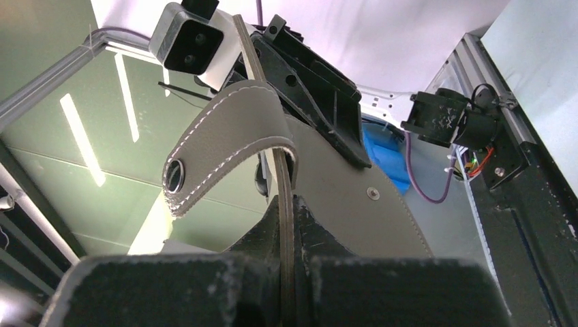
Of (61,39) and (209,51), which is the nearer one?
(209,51)

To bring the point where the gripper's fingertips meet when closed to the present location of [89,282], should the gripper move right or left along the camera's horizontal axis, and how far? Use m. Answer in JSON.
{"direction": "left", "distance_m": 0.022}

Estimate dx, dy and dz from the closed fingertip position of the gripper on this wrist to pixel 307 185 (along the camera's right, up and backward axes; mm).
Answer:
(9, 6, -3)

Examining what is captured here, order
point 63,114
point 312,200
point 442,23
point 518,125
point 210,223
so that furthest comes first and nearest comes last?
point 210,223, point 63,114, point 442,23, point 518,125, point 312,200

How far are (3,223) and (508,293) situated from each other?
9.558 ft

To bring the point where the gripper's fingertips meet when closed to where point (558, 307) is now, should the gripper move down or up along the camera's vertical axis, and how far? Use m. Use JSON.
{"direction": "down", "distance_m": 0.143}

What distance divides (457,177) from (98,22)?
0.984m

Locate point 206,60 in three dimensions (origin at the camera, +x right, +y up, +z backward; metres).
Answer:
(-0.068, 0.083, -0.234)

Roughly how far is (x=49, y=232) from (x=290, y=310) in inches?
116.00

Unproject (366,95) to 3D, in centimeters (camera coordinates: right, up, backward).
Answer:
(14.2, 13.1, -55.5)

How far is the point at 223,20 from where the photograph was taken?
0.220m

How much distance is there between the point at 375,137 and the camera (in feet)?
2.866

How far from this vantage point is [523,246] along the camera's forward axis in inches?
15.11

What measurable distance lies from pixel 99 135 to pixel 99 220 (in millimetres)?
1023

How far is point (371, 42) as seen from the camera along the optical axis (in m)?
0.729

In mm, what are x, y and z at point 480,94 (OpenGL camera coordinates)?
(350, 130, -537)

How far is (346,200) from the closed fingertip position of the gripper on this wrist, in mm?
35

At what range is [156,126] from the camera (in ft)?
4.111

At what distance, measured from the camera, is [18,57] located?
1115mm

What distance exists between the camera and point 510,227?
1.354 ft

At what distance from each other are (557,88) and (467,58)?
26.7 cm

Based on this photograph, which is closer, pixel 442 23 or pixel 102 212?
pixel 442 23

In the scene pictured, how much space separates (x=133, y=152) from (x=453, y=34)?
1.384 metres

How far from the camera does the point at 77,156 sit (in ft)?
5.010

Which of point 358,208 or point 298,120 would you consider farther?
point 298,120

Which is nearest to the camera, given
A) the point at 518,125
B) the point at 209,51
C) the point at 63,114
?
the point at 209,51

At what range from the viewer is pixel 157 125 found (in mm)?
1241
